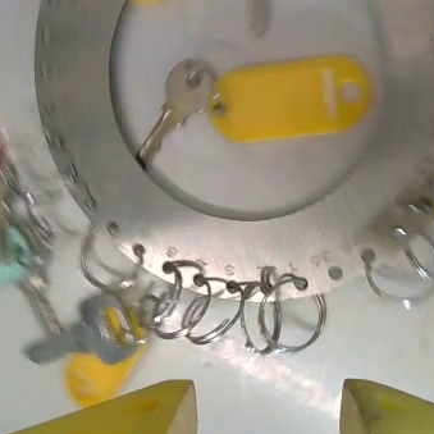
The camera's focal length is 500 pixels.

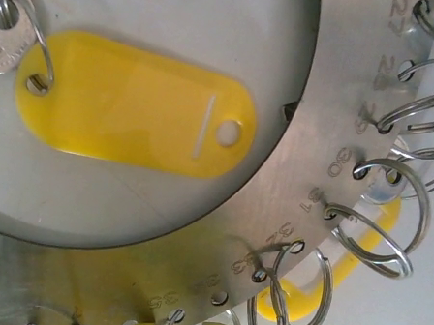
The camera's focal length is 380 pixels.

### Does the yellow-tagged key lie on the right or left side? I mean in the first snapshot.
right

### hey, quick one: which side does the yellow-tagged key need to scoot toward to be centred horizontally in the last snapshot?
right

